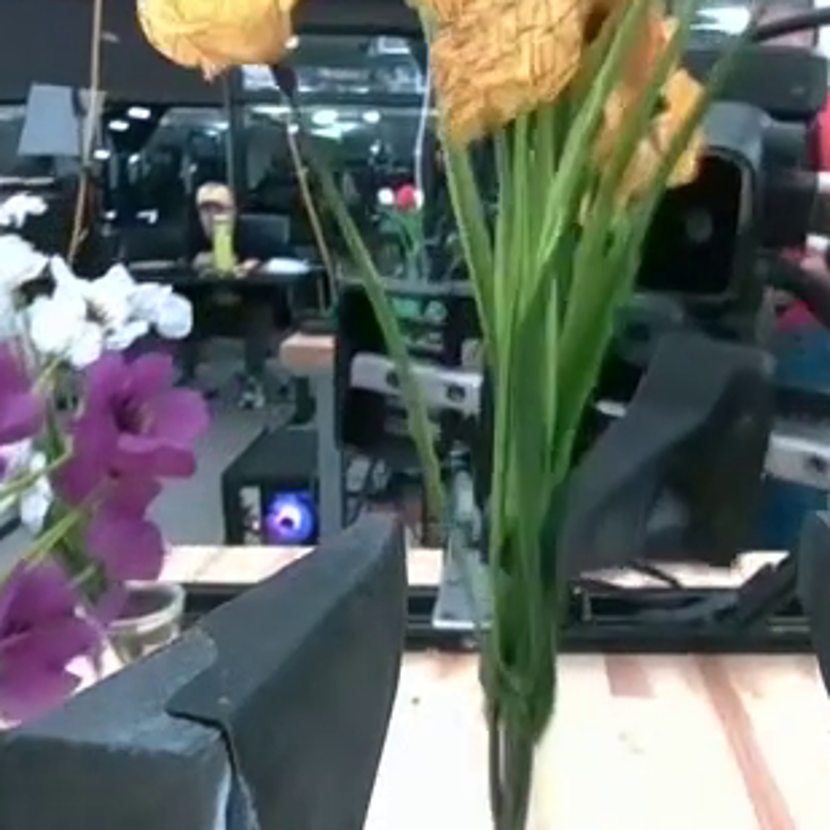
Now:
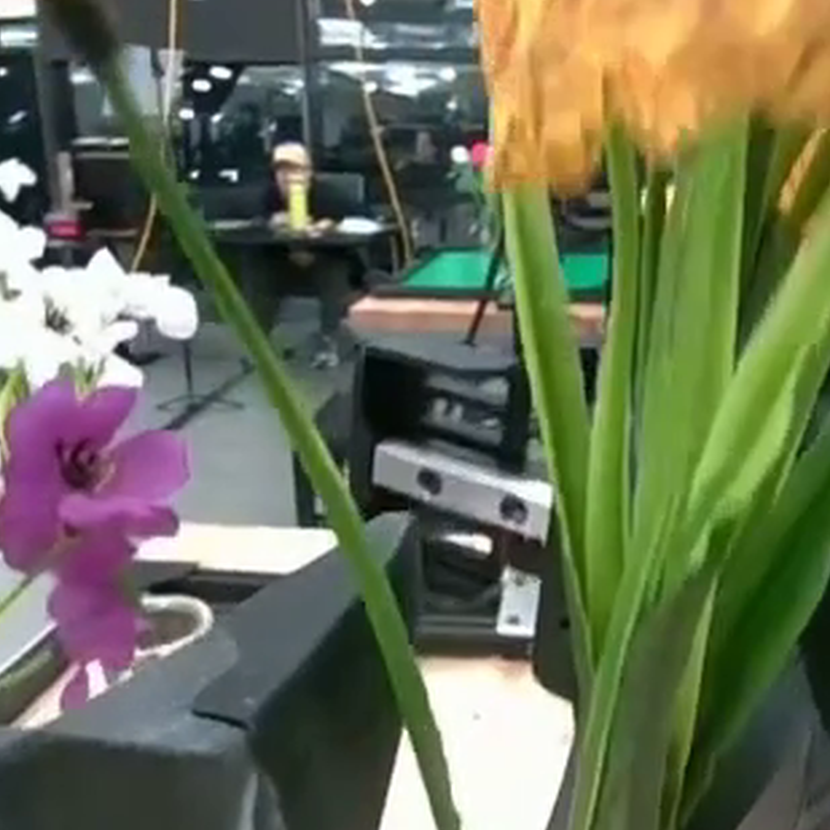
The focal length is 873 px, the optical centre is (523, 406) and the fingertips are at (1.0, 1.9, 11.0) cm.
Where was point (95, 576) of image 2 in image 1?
[130, 509]
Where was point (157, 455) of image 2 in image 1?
[181, 411]
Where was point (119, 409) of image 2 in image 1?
[156, 375]
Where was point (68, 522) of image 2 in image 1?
[116, 461]
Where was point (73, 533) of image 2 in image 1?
[115, 474]
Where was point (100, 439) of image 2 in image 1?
[142, 396]
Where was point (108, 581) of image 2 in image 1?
[140, 513]
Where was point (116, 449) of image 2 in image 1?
[153, 405]
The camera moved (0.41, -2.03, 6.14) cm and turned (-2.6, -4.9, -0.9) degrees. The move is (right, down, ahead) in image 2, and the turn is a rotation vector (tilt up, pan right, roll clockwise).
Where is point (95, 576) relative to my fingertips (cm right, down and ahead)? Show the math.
In image 1: (130, 509)
Lens distortion: small
With the camera's turn undone = (130, 509) rotated by (2.6, 4.9, 0.9) degrees = (217, 461)
Shift in x = 217 − 95 = 122 px
Pixels from centre = 217 − 523 = -306 px
Depth = (focal length × move right − pixels from centre × move ahead) ÷ shift = (873 × 0.41 − (-306) × 6.14) ÷ 122 = (357.93 − (-1878.84)) ÷ 122 = 2236.77 ÷ 122 = 18.3 cm
Right of the camera = (x − centre x) × depth ÷ focal length = (95 − 523) × 18.3 ÷ 873 = -9.0 cm
Down from the camera = (y − centre y) × depth ÷ focal length = (576 − 406) × 18.3 ÷ 873 = 3.6 cm
From the fingertips = (right, down, depth) − fingertips = (-9.0, 3.6, 18.3) − (1.0, 1.9, 11.0) = (-10.0, 1.7, 7.3) cm
If I closed now, would that point be between the fingertips? no
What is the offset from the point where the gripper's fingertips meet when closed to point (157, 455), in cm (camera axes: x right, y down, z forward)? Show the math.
In image 1: (181, 411)
Lens distortion: small
With the camera's turn undone = (181, 411) rotated by (2.6, 4.9, 0.9) degrees = (265, 367)
Shift in x = 265 − 157 = 108 px
Pixels from centre = 265 − 523 = -258 px
Depth = (focal length × move right − pixels from centre × move ahead) ÷ shift = (873 × 0.41 − (-258) × 6.14) ÷ 108 = (357.93 − (-1584.12)) ÷ 108 = 1942.05 ÷ 108 = 18.0 cm
Right of the camera = (x − centre x) × depth ÷ focal length = (157 − 523) × 18.0 ÷ 873 = -7.5 cm
Down from the camera = (y − centre y) × depth ÷ focal length = (455 − 406) × 18.0 ÷ 873 = 1.0 cm
From the fingertips = (right, down, depth) − fingertips = (-7.5, 1.0, 18.0) − (1.0, 1.9, 11.0) = (-8.5, -0.9, 7.0) cm
If I closed now, would that point be between the fingertips? no
